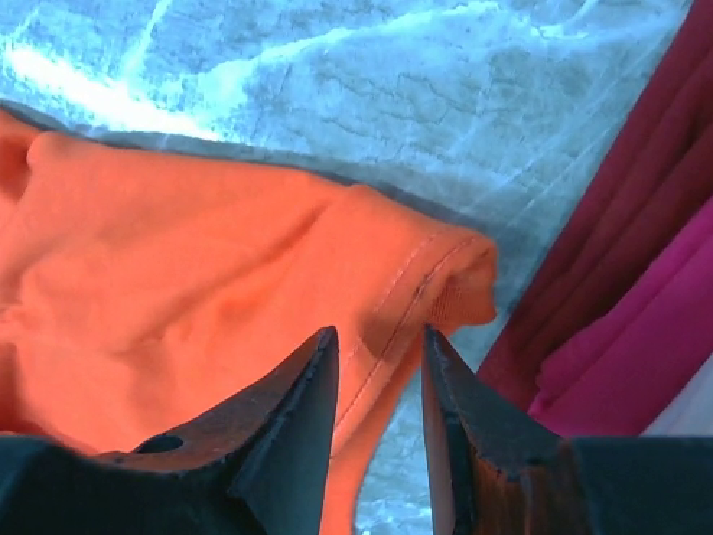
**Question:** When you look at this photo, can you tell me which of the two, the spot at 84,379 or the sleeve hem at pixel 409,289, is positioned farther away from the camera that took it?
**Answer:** It's the spot at 84,379.

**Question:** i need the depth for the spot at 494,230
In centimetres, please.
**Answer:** Somewhere near 17.4cm.

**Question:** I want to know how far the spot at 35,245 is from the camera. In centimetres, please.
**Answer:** About 18.8cm.

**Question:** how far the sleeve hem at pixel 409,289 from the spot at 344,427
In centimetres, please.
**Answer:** I get 5.7cm.

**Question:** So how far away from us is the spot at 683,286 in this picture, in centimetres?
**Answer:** 13.3cm, roughly.

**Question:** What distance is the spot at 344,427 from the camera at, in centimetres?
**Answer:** That's 18.8cm.

